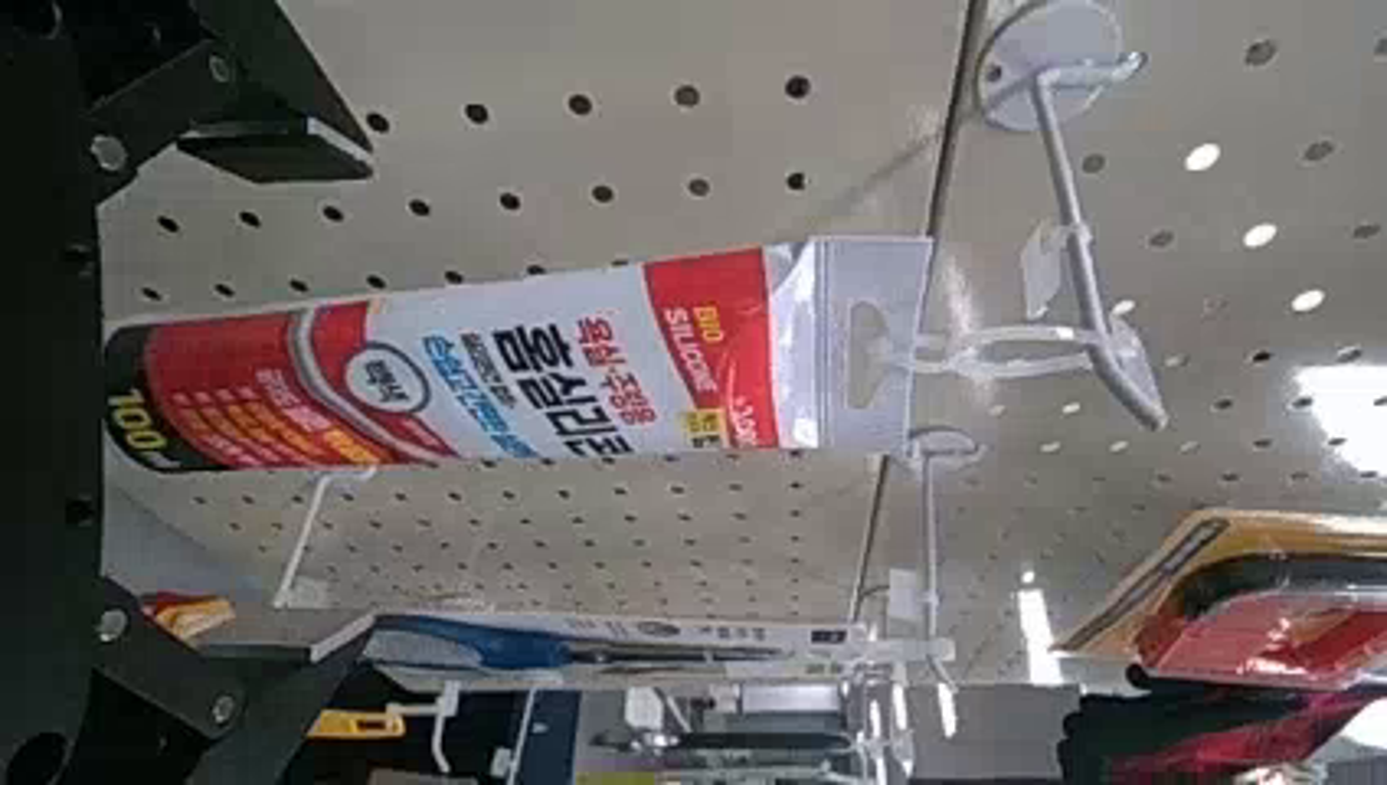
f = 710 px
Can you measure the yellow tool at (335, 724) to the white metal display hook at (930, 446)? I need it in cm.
My estimate is 39.6 cm.
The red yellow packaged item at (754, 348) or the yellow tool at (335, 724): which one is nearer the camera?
Pretty sure it's the red yellow packaged item.
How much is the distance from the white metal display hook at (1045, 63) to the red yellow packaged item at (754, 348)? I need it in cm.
About 11.7 cm.
